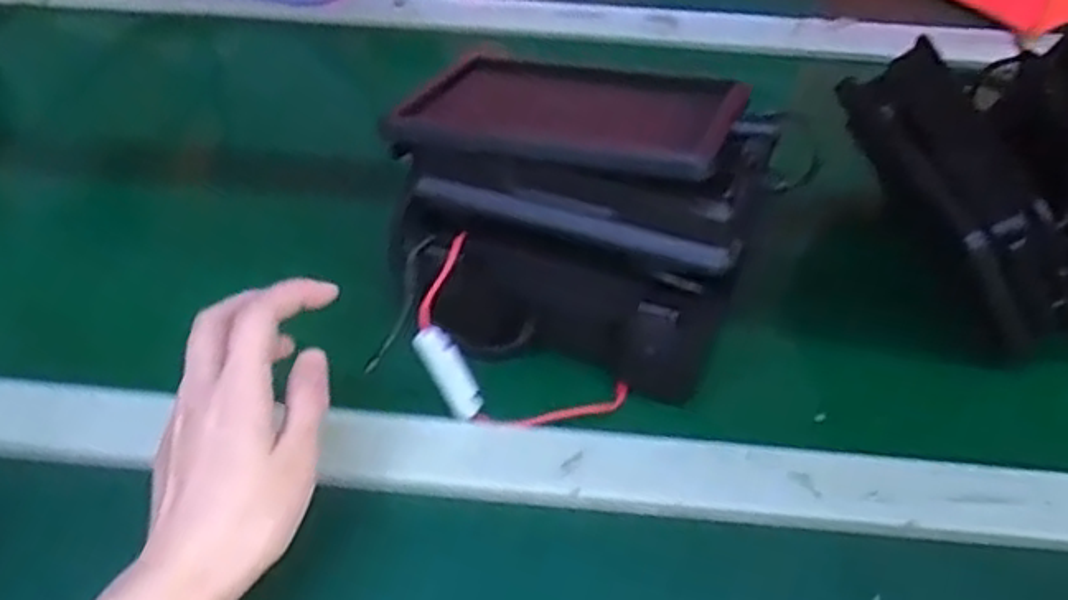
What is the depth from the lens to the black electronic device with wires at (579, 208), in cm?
52.8
